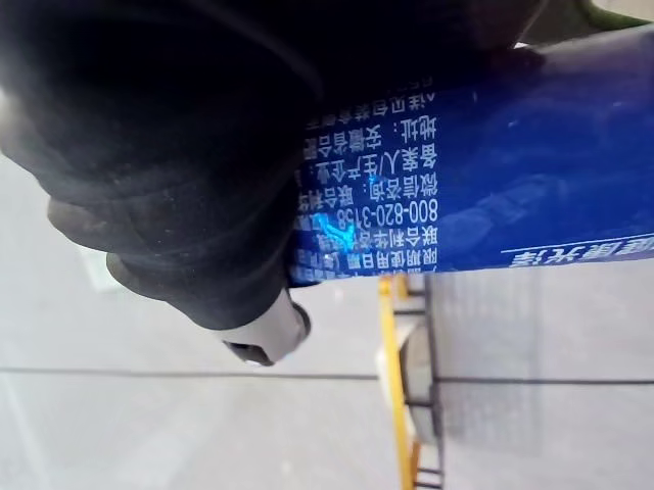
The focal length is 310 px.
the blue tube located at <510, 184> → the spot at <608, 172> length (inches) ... 0.8
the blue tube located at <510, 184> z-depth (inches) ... 2.9
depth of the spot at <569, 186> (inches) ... 2.8
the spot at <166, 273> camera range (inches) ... 2.8
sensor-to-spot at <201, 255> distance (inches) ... 2.6
